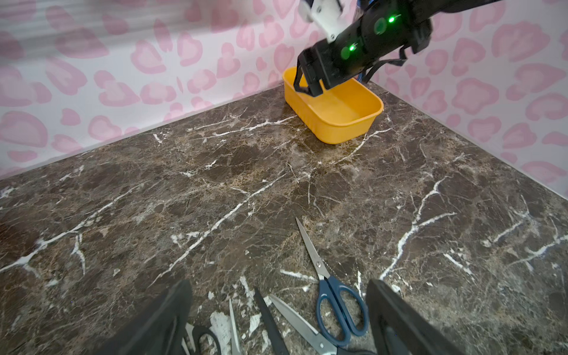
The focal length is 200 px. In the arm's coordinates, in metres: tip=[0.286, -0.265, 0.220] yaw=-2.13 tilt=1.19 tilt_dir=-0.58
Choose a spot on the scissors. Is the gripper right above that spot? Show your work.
Scissors: at (332, 287)
Spot straight below the gripper: (267, 334)
Gap right in the image ~ 0.087 m
Gap up in the image ~ 0.048 m
Image right, in the arm's axes = (cos(yaw), sin(yaw)) = (cos(-2.13), sin(-2.13)) = (-0.531, -0.848)
Image up, in the arm's axes = (-sin(yaw), cos(yaw)) = (0.848, -0.531)
Move = gap right * image right + gap up * image up = 0.087 * (-0.531, -0.848) + 0.048 * (0.848, -0.531) = (-0.005, -0.099) m
Goal = tip + move = (0.286, -0.265) + (-0.005, -0.099) = (0.281, -0.364) m
Distance to move = sqrt((-0.005)**2 + (-0.099)**2) = 0.099 m
Lined up (within 0.02 m)? 0.099 >= 0.02, so no
